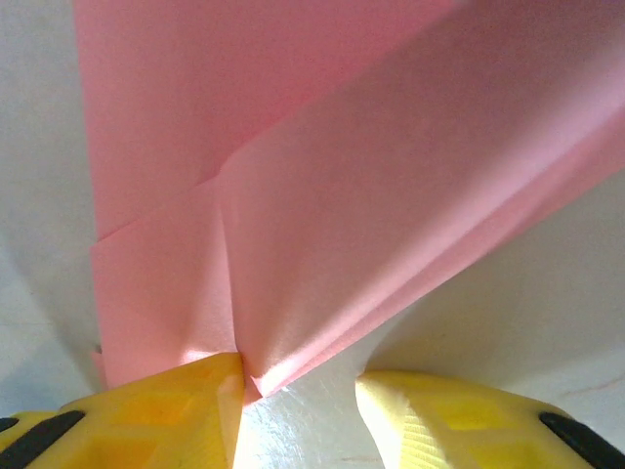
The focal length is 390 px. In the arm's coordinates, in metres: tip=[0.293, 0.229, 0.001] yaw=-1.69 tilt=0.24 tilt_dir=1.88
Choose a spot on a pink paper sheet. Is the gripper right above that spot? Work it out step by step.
Pink paper sheet: at (367, 197)
Spot straight below the gripper: (316, 371)
Gap right in the image ≈ 0.009 m
Gap up in the image ≈ 0.052 m
Image right, in the arm's axes = (cos(yaw), sin(yaw)) = (cos(-1.69), sin(-1.69)) = (-0.119, -0.993)
Image up, in the arm's axes = (-sin(yaw), cos(yaw)) = (0.993, -0.119)
Move = gap right × image right + gap up × image up = 0.009 × (-0.119, -0.993) + 0.052 × (0.993, -0.119) = (0.051, -0.015) m
Target = tip + move = (0.293, 0.229) + (0.051, -0.015) = (0.344, 0.214) m
Distance to move = √(0.051² + (-0.015)²) = 0.053 m
Lined up (within 0.02 m)? 0.053 ≥ 0.02, so no
